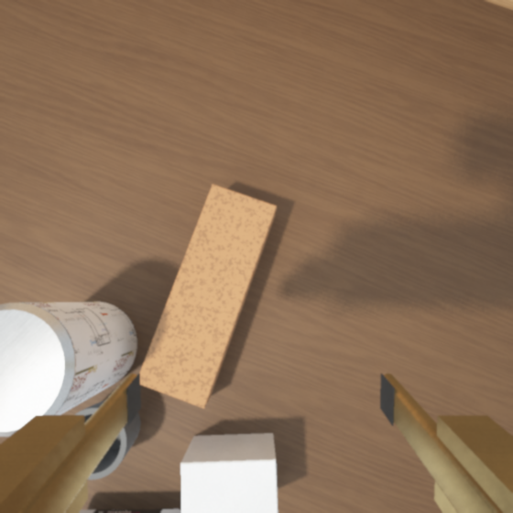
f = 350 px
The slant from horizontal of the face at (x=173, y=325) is 0°.
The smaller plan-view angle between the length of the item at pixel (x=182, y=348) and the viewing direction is 23°.
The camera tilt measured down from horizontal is 83°.
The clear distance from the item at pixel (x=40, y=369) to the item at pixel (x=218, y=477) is 7.8 cm.
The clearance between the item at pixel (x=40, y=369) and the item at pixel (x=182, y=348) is 1.6 cm.
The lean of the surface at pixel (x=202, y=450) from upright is 0°.
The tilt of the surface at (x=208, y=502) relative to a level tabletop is 0°.
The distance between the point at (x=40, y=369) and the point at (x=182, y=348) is 9.8 cm.
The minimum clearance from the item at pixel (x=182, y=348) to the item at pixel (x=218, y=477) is 3.1 cm.
